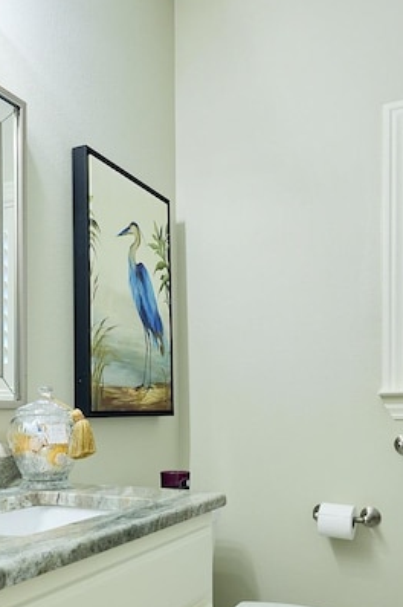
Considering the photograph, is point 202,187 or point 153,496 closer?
point 153,496

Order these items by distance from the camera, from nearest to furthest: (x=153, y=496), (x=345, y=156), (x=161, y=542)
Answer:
(x=161, y=542), (x=153, y=496), (x=345, y=156)

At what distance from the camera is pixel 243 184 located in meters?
2.50

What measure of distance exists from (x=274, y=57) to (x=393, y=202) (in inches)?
27.6

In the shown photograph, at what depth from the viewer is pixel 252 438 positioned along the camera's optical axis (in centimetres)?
233

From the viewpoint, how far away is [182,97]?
105 inches

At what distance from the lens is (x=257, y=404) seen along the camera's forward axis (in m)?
2.35

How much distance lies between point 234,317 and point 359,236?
509 mm

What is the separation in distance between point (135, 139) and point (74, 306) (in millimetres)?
716

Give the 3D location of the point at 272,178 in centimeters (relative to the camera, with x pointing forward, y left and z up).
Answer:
(245, -25, 41)

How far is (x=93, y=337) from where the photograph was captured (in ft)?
6.31

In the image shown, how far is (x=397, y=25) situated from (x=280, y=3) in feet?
1.42

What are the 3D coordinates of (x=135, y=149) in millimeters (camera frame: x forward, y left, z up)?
(2336, 227, 491)

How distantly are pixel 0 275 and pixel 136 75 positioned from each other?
1.07 meters

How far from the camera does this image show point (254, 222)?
2460 mm

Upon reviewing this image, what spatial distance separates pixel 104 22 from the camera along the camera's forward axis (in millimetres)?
2225

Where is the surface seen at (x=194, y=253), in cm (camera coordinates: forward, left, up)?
(255, 3, 17)

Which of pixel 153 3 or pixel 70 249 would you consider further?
pixel 153 3

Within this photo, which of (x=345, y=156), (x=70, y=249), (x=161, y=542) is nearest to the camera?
(x=161, y=542)

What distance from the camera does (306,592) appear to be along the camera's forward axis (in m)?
2.16

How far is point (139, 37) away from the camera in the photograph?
2439mm

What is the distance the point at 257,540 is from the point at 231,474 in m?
0.26

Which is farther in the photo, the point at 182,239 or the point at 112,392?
the point at 182,239
